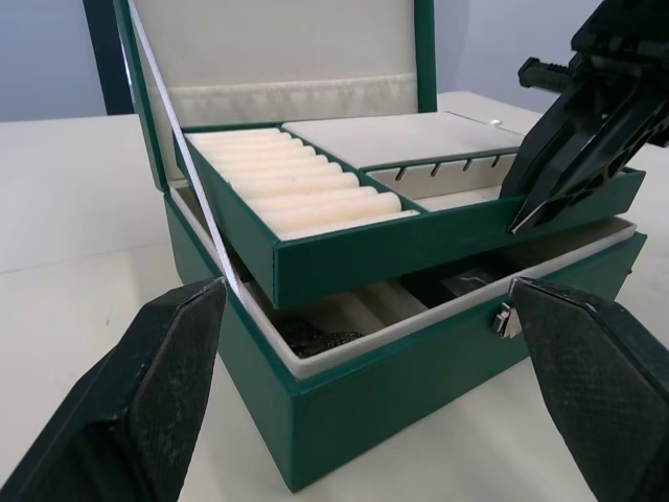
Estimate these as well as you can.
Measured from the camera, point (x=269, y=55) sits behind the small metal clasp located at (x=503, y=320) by 11.0 cm.
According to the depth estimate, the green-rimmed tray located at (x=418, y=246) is 14.6 cm from the camera.
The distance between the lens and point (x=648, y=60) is 14.7 cm.
